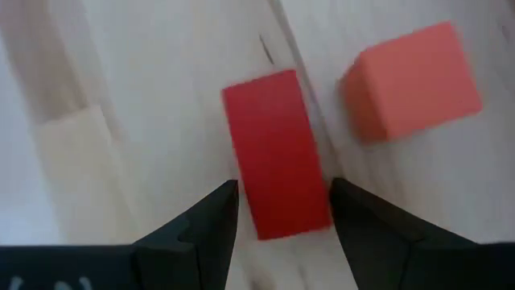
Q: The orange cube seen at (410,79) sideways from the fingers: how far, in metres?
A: 0.035 metres to the right
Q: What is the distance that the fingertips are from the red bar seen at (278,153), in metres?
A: around 0.022 metres
